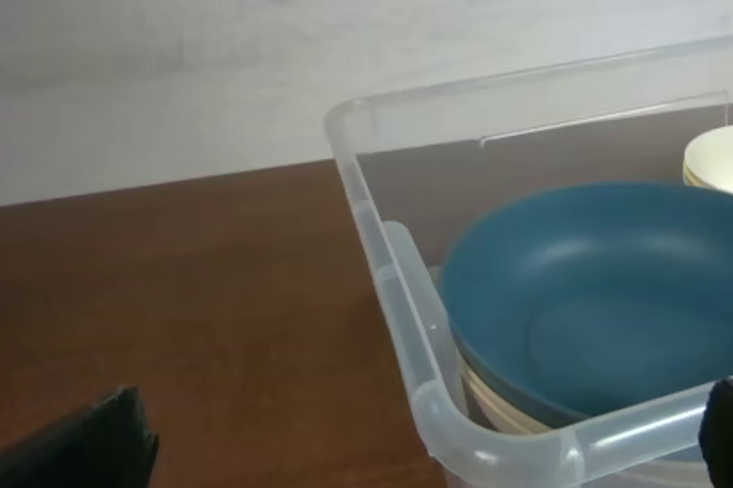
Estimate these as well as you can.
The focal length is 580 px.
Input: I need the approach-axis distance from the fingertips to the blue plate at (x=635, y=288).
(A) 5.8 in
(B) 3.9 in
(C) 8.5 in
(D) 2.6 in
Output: C
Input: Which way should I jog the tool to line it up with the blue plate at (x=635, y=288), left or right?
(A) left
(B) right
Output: B
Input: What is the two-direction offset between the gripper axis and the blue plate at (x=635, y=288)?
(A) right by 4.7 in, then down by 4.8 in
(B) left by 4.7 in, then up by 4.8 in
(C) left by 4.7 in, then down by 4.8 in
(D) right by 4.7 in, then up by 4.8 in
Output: A
